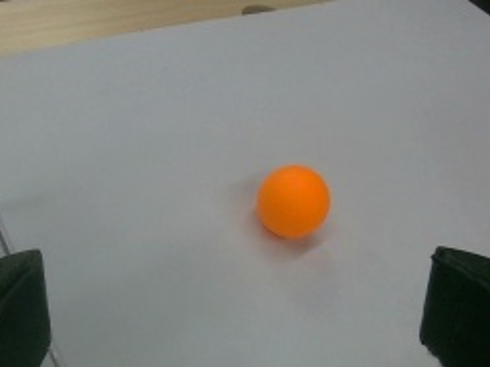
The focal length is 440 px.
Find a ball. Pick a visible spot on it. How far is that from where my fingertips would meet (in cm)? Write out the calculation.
Where the fingertips would meet: at (229, 271), depth ≈ 11.4 cm
Ball: at (293, 202), depth ≈ 23.0 cm
Ahead = object depth − fingertip depth = 23.0 − 11.4 = 11.6 cm
Right of the fingertips ≈ 4.4 cm
Down from the fingertips ≈ -2.8 cm
Total distance = √(ahead² + right² + down²) = √(11.6² + 4.4² + (-2.8)²) = 12.7 cm
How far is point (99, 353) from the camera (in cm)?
19.8
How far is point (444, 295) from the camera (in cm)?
7.7
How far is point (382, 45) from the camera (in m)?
0.406
